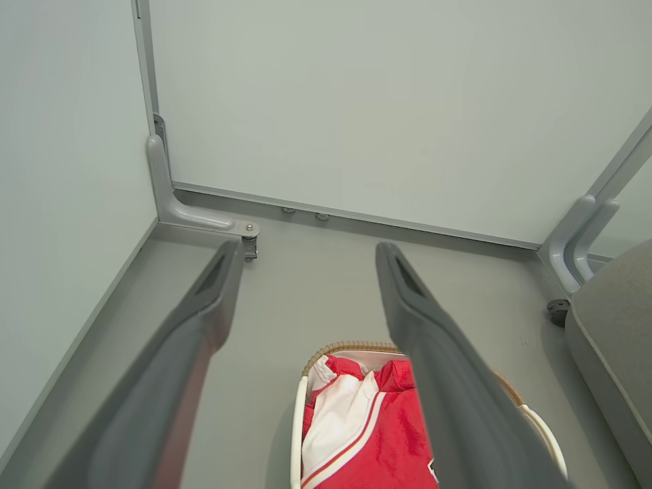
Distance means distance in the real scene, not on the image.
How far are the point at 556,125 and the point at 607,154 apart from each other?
0.15 metres

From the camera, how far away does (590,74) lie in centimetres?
60.3

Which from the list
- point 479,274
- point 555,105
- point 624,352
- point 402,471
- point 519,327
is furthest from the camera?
point 479,274

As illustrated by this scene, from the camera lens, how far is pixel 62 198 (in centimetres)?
35.9

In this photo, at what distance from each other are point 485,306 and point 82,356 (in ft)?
2.62

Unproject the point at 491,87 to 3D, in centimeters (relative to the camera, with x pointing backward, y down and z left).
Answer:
(-61.6, -29.0, -30.5)

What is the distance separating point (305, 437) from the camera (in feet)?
1.24

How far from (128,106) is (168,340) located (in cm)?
52.1

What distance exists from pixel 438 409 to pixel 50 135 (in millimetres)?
429

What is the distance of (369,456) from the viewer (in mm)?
371

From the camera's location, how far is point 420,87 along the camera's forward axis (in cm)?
61.5

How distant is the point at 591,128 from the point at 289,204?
0.64m

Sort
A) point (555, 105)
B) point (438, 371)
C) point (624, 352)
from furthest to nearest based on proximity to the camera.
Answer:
point (555, 105) > point (624, 352) > point (438, 371)

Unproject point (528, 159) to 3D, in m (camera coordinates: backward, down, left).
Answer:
(-0.713, -0.180, -0.425)

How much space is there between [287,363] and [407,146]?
0.48 metres

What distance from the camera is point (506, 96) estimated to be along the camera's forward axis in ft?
2.06

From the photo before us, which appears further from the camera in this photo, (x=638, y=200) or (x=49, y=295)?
(x=638, y=200)

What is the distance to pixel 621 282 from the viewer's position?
0.57m

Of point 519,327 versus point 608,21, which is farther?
point 519,327

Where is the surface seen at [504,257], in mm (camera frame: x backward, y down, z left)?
(-923, 34, -480)

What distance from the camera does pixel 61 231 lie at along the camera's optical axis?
36.7cm

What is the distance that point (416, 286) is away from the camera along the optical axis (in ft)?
0.30
